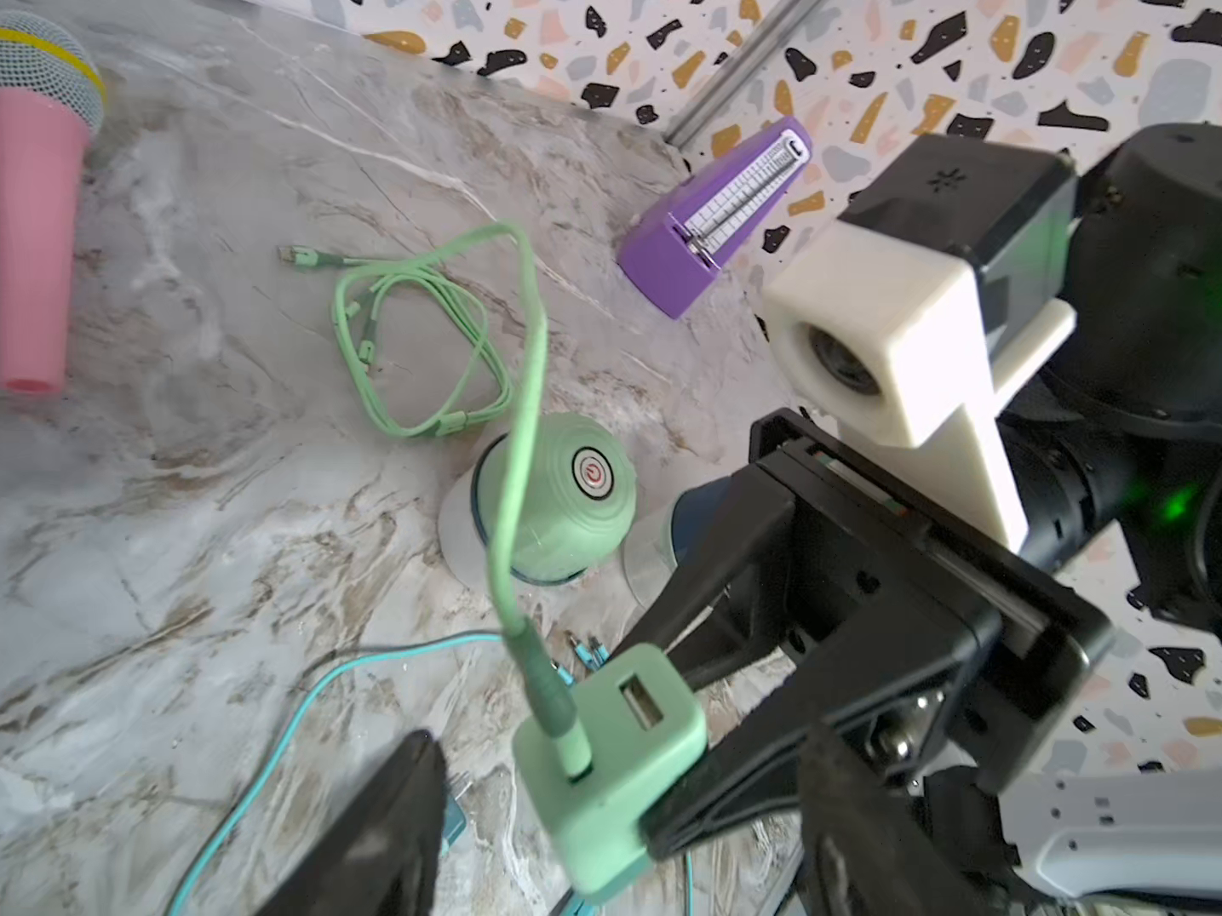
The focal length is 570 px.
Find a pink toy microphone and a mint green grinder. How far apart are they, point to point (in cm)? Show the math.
Pink toy microphone: pixel (33, 83), depth ≈ 26.2 cm
Mint green grinder: pixel (584, 484), depth ≈ 30.6 cm
Difference in the image plane ≈ 30.5 cm
Depth difference = 30.6 − 26.2 = 4.4 cm
Straight-line distance = √(difference in the image plane² + depth difference²) = √(30.5² + 4.4²) = 30.8 cm
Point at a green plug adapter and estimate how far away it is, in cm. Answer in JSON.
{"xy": [641, 715], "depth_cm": 12.5}
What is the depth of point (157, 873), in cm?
23.1
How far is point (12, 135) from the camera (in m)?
0.26
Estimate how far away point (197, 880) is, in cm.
23.8
